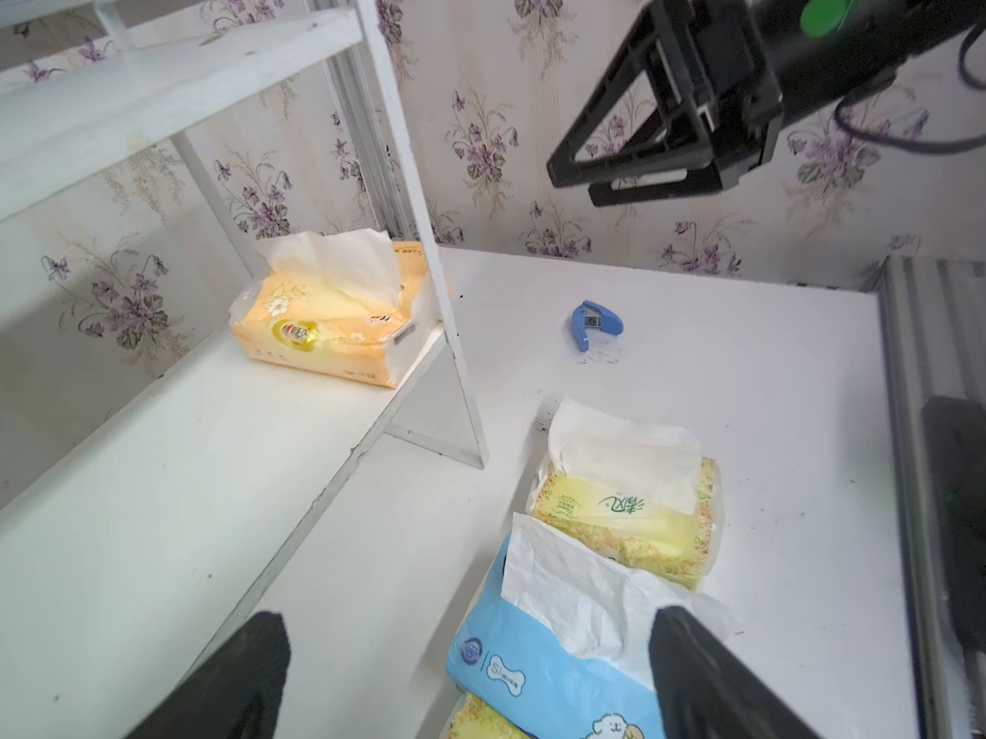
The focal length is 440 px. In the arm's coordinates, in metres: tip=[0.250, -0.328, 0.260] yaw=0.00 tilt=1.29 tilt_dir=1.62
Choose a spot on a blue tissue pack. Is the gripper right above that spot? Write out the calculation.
Blue tissue pack: at (591, 713)
Where the gripper would land: below the image
Gap right in the image ≈ 0.029 m
Gap up in the image ≈ 0.023 m
Image right, in the arm's axes = (cos(yaw), sin(yaw)) = (cos(0.00), sin(0.00)) = (1.000, 0.000)
Image up, in the arm's axes = (-sin(yaw), cos(yaw)) = (0.000, 1.000)
Move = gap right × image right + gap up × image up = 0.029 × (1.000, 0.000) + 0.023 × (0.000, 1.000) = (0.029, 0.023) m
New position = tip + move = (0.250, -0.328) + (0.029, 0.023) = (0.279, -0.305) m
Distance to move = √(0.029² + 0.023²) = 0.037 m
Lined up (within 0.02 m)? 0.037 ≥ 0.02, so no
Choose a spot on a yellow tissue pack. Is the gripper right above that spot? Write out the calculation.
Yellow tissue pack: at (297, 325)
Where the gripper would land: below the image
Gap right in the image ≈ -0.121 m
Gap up in the image ≈ 0.192 m
Image right, in the arm's axes = (cos(yaw), sin(yaw)) = (cos(0.00), sin(0.00)) = (1.000, 0.000)
Image up, in the arm's axes = (-sin(yaw), cos(yaw)) = (0.000, 1.000)
Move = gap right × image right + gap up × image up = -0.121 × (1.000, 0.000) + 0.192 × (0.000, 1.000) = (-0.121, 0.192) m
New position = tip + move = (0.250, -0.328) + (-0.121, 0.192) = (0.129, -0.136) m
Distance to move = √((-0.121)² + 0.192²) = 0.227 m
Lined up (within 0.02 m)? 0.227 ≥ 0.02, so no
